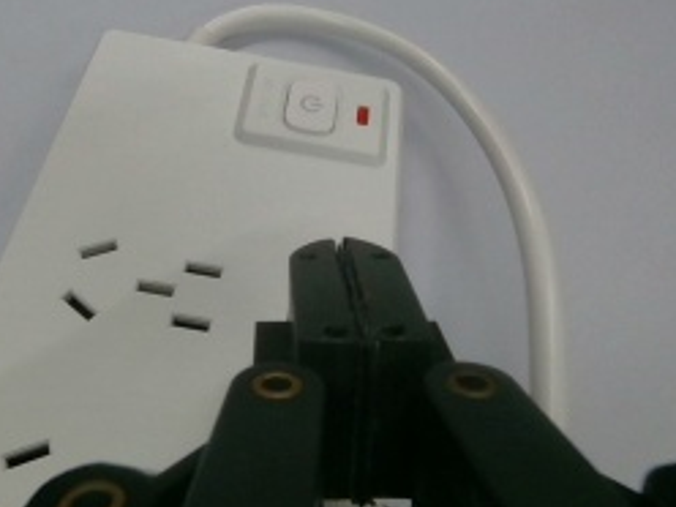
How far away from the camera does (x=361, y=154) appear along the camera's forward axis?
15.2cm

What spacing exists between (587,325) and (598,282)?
1.6 cm

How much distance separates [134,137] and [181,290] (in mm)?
43

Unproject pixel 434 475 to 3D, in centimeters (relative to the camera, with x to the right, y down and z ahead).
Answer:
(1.2, 2.7, 7.3)

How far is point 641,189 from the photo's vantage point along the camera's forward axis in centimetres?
20.0

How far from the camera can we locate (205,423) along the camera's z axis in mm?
111

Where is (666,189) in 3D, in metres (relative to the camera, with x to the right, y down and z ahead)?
(0.105, -0.021, 0.202)

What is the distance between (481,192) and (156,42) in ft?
0.344

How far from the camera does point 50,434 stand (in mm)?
104

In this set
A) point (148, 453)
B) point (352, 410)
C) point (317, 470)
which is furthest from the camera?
point (148, 453)

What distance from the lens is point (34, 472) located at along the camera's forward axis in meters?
0.100

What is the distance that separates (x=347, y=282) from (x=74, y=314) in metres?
0.059

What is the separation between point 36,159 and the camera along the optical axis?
0.530 feet

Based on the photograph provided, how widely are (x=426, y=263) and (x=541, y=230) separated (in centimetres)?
4.0

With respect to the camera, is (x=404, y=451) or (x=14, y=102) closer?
(x=404, y=451)

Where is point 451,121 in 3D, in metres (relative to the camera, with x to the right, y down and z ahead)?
(0.037, -0.043, 0.199)

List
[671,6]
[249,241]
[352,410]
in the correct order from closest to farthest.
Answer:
[352,410]
[249,241]
[671,6]

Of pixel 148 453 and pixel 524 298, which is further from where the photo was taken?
pixel 524 298

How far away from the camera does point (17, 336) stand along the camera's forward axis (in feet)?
0.366

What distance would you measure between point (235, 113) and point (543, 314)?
0.287 ft

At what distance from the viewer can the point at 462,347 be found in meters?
0.158

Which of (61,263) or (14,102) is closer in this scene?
(61,263)

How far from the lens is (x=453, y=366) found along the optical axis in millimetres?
78
